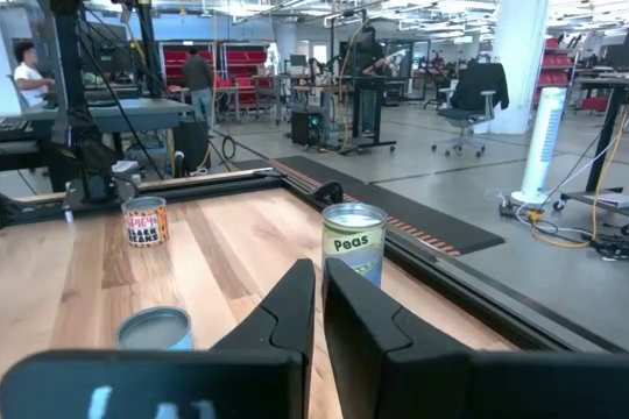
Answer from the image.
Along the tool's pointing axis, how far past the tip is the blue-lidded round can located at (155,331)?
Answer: 19.4 centimeters
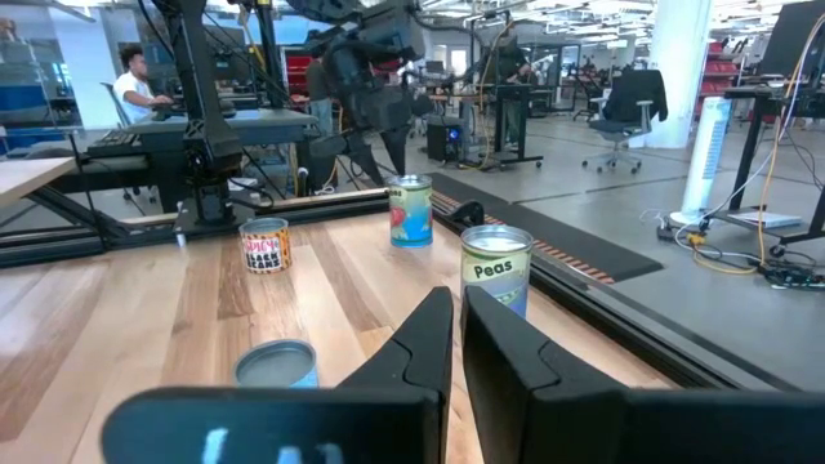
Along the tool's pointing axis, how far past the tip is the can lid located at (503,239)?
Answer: 27.4 centimeters
